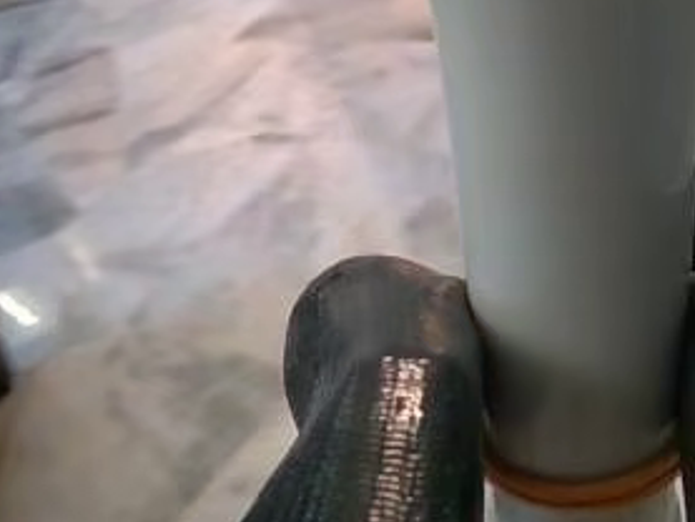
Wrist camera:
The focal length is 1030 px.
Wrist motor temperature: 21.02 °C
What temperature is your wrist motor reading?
My wrist motor is reading 21.02 °C.
What is the distance between the camera and the spot at (560, 156), in centimeters? Round it.
Approximately 8 centimetres
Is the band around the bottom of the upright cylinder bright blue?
No, it's orange-brown.
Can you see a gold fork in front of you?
No, I can't see a gold fork.
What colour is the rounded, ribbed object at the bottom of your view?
It is black.
